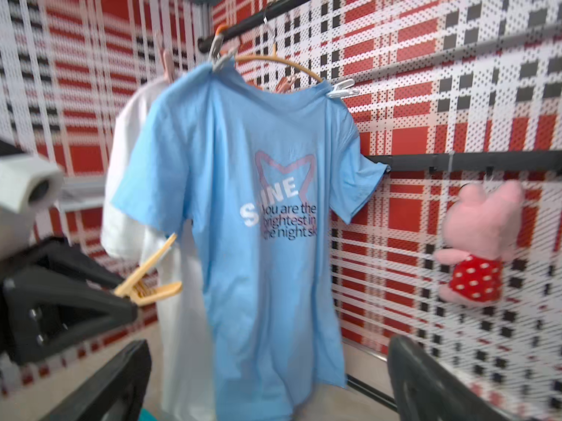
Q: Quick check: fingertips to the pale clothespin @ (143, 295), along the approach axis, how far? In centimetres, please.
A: around 9.6 cm
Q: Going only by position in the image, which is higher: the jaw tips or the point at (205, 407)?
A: the jaw tips
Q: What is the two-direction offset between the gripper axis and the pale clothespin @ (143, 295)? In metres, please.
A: left by 0.104 m; down by 0.059 m
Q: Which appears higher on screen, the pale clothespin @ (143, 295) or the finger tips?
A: the pale clothespin @ (143, 295)
